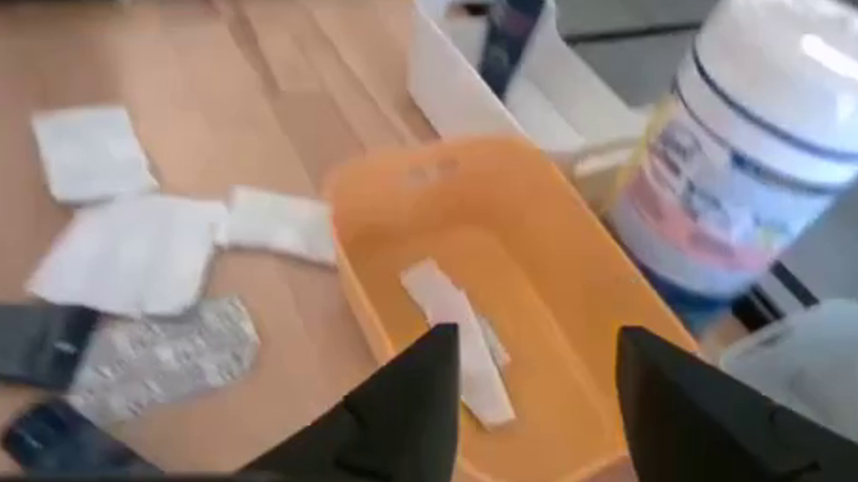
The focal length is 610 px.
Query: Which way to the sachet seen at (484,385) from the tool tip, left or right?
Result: Left.
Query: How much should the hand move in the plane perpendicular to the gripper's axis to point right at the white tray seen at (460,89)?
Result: 3.2cm to the left / 0.7cm up.
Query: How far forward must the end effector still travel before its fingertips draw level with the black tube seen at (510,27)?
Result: About 41.6cm.
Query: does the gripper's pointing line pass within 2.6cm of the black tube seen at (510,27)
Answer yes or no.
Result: No.
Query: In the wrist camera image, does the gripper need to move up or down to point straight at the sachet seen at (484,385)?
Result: Down.
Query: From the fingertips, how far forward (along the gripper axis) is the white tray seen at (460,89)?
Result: About 35.6cm.
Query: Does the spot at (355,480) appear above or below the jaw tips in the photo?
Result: Below.
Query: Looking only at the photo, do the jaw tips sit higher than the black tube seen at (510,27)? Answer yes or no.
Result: No.
